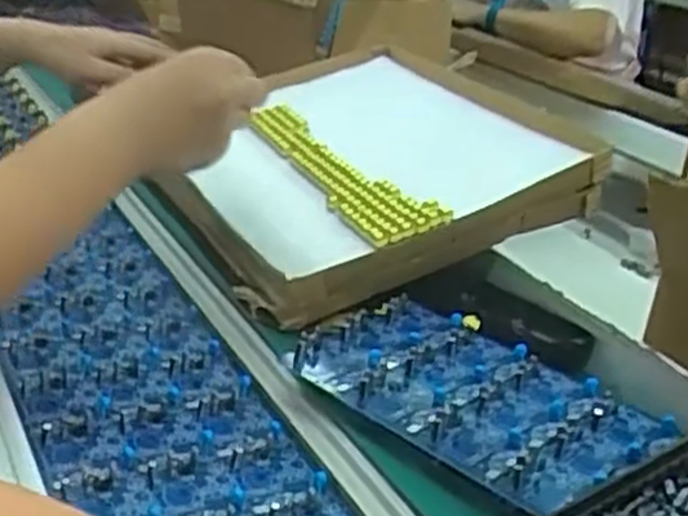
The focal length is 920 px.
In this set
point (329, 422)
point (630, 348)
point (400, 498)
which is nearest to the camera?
point (400, 498)

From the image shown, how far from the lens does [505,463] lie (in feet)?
1.505

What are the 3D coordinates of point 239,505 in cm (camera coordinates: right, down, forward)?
(-5.1, 12.1, 45.0)

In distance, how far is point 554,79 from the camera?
41.17 inches

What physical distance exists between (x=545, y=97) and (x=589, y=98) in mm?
48

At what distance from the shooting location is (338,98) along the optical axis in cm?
91.1

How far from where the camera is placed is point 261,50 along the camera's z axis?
116.2 centimetres

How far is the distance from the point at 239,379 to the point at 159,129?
16.3cm

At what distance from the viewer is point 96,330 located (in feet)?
1.917

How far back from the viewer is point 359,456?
0.482 meters

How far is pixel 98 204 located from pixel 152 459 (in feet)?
0.711

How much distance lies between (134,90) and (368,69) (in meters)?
0.352

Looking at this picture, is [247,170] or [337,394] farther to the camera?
[247,170]

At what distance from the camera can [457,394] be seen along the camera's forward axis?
1.698 feet

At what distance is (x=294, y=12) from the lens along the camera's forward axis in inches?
39.76

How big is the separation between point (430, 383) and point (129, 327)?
0.201 m

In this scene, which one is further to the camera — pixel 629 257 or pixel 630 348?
pixel 629 257

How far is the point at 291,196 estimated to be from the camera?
717 millimetres

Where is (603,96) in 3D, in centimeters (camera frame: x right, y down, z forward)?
(29.3, -18.3, 104.1)

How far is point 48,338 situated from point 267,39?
65.1cm

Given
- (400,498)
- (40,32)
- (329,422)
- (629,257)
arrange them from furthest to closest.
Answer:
(629,257), (40,32), (329,422), (400,498)

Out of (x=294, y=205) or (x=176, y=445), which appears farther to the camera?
(x=294, y=205)

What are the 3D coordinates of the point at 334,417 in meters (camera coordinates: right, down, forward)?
(-0.005, 0.087, 0.506)
